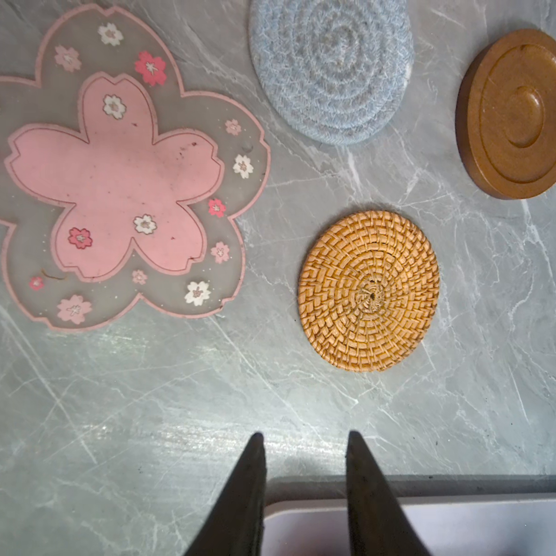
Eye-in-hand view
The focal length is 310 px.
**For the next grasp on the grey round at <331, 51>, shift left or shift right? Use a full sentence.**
To center on the grey round at <331, 51>, the arm must translate right.

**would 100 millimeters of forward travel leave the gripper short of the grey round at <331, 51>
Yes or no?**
yes

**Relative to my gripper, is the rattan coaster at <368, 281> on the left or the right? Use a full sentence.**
Measured against the claw, the rattan coaster at <368, 281> lies right.

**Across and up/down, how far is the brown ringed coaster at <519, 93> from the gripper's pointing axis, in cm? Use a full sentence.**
In the gripper frame, pointing the fingers straight at the brown ringed coaster at <519, 93> calls for a shift of 15.5 centimeters right and 9.5 centimeters up.

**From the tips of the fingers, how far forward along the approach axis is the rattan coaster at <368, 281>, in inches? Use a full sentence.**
The forward distance from the fingertips along the gripper's pointing direction to the rattan coaster at <368, 281> is 5.0 inches.

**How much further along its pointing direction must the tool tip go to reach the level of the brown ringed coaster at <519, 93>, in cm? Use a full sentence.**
Along where the gripper points, the separation between its tips and the brown ringed coaster at <519, 93> is 19.6 centimeters.

